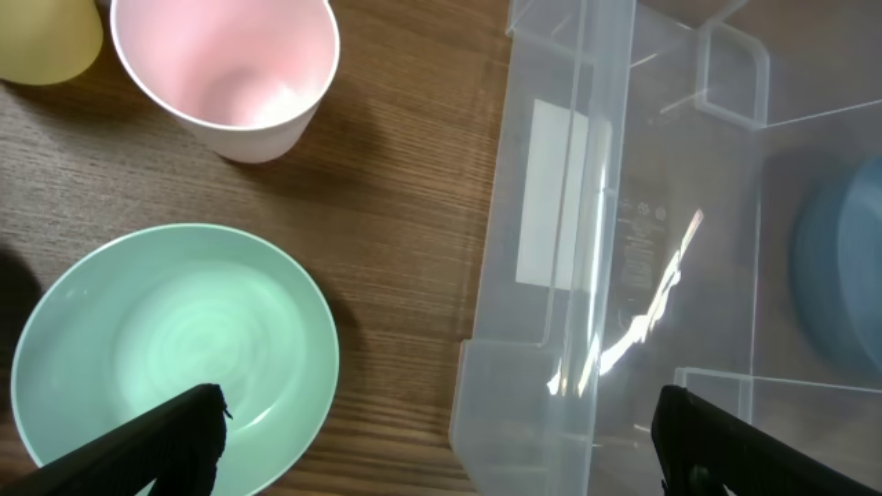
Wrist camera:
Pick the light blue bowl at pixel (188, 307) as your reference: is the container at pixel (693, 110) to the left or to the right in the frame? Right.
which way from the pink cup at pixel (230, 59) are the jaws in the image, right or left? Right.
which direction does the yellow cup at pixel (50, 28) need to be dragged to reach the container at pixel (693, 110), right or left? Right.
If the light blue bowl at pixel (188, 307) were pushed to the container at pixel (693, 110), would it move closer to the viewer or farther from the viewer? Farther.
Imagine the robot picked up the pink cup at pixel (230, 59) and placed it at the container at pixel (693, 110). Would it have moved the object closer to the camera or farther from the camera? Farther.
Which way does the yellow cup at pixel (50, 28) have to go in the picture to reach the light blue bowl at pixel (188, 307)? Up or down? Down.
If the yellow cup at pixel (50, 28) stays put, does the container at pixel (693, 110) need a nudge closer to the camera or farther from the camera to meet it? Closer.
